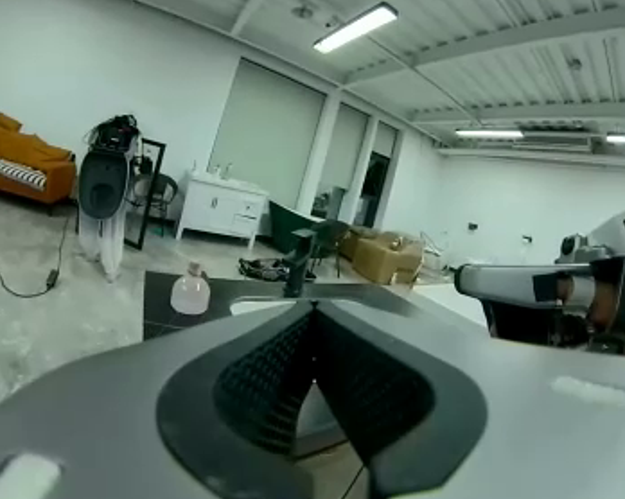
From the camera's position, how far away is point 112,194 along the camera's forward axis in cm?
150.0

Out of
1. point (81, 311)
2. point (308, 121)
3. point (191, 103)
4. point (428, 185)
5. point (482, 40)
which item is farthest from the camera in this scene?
point (428, 185)

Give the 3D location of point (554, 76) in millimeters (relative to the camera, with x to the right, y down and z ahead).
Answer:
(2636, -1661, 1917)

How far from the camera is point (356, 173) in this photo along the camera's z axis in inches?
177.98

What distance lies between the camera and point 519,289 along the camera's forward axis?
18.3 centimetres

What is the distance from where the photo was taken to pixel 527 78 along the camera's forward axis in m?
2.158

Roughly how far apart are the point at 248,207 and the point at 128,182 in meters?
1.728

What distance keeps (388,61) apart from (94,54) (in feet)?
12.062

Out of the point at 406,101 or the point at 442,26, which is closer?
the point at 442,26

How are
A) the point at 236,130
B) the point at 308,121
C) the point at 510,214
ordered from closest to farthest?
1. the point at 236,130
2. the point at 308,121
3. the point at 510,214

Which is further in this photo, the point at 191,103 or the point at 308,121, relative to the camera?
the point at 308,121

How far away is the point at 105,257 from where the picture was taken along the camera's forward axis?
5.467 ft

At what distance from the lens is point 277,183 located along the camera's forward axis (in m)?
3.904

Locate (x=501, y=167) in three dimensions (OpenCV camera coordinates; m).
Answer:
(3.565, -1.353, 4.309)

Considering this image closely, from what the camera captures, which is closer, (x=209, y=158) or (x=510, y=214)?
(x=209, y=158)

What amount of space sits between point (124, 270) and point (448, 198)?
5.559 meters

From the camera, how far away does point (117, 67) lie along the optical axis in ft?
7.446

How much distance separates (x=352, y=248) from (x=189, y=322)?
144.47 inches

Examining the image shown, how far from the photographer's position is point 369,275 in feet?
11.978

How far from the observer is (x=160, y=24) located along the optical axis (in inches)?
89.61

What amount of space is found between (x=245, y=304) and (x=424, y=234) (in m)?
5.111

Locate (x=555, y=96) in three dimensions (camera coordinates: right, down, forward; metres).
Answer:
(2.990, -1.645, 2.254)

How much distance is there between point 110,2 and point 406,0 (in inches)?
134.21
